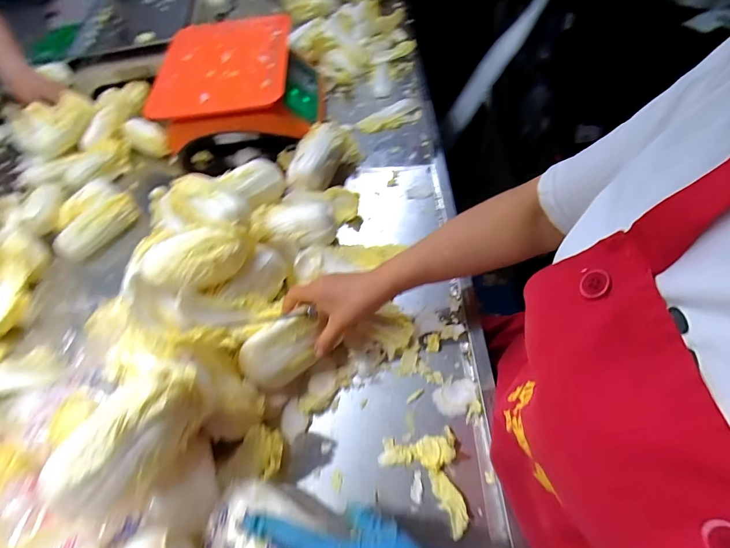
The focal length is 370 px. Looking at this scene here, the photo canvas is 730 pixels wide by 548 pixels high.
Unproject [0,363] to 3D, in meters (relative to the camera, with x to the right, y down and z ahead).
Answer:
(-0.482, 0.118, 0.492)

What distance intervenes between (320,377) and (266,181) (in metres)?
0.319

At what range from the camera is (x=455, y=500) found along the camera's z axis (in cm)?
38.4

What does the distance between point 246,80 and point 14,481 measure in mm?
608

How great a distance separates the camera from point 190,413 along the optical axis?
1.011 ft

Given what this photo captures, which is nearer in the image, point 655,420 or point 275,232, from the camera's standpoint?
point 655,420

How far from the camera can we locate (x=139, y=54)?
741 millimetres

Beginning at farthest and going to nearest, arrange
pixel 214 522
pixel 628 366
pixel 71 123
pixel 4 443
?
1. pixel 71 123
2. pixel 4 443
3. pixel 214 522
4. pixel 628 366

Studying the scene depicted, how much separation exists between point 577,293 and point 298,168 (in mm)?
464

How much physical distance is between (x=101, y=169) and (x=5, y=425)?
0.455 meters

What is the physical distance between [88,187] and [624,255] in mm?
726

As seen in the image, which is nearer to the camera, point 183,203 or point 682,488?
point 682,488

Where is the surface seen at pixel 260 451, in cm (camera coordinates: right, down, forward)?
(-11.4, 19.4, 40.7)

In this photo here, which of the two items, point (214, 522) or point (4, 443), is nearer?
point (214, 522)

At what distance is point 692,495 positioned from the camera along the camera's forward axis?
0.163 metres

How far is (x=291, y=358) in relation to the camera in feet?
1.440

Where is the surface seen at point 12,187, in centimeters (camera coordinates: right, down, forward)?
(-65.7, -16.1, 69.6)

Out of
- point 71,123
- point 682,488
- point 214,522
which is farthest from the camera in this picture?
point 71,123

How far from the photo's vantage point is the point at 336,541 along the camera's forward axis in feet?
1.011

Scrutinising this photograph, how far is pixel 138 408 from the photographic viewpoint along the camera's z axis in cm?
28.2

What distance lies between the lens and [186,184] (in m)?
0.516

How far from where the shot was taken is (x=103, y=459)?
10.92 inches

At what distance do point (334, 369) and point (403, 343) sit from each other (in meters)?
0.095
